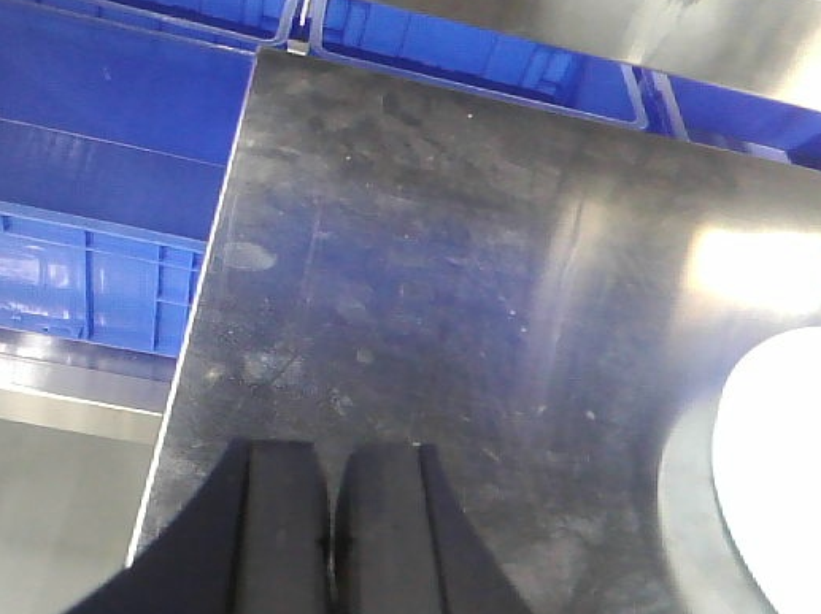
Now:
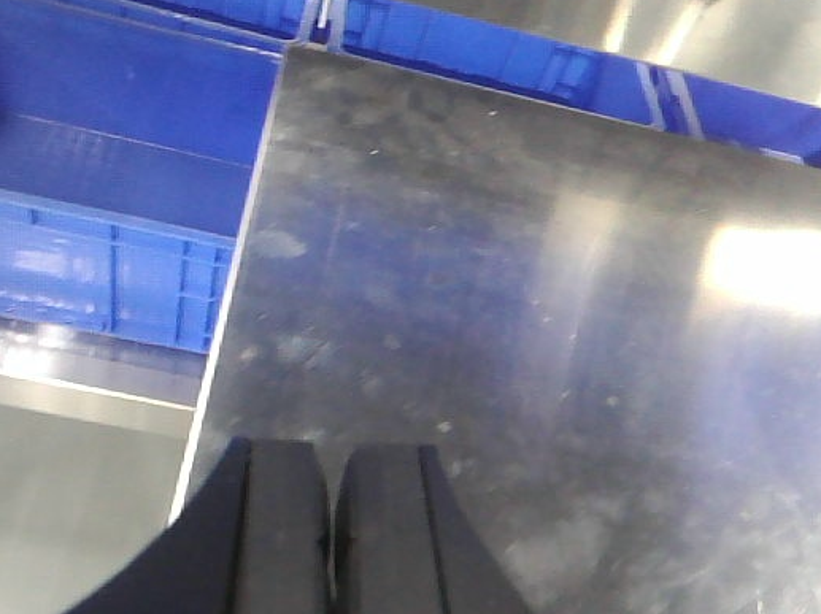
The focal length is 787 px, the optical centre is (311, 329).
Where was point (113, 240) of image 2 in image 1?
[87, 246]
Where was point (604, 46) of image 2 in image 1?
[584, 47]
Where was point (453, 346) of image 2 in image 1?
[427, 360]
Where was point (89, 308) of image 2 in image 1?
[65, 315]
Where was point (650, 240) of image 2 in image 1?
[630, 245]
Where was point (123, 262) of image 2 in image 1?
[98, 268]
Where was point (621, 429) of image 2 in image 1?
[601, 444]
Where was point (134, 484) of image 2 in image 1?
[117, 490]
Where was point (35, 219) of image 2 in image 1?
[7, 226]
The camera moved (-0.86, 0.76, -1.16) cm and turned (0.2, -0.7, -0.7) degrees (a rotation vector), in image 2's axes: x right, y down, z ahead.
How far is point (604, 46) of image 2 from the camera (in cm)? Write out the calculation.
Same point in image 1: (584, 47)
Lens distortion: small
Corrected for the turn = (584, 47) rotated by (-0.2, 0.7, 0.7) degrees = (598, 52)
Parallax in x = 598 - 604 = -6 px, too small to triangulate
Estimated depth ≈ 43.9 cm
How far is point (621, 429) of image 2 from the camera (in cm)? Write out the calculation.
Same point in image 1: (601, 444)
Lens distortion: small
Corrected for the turn = (601, 444) rotated by (-0.2, 0.7, 0.7) degrees = (611, 451)
Parallax in y = 451 - 429 = 22 px
Pixels from centre = 451 - 329 = 122 px
Depth = (focal length * move down - pixels from centre * move ahead) / parallax = (787 * 0.76 - 122 * (-1.16)) / 22 = (598.12 - (-141.52)) / 22 = 739.64 / 22 = 33.6 cm
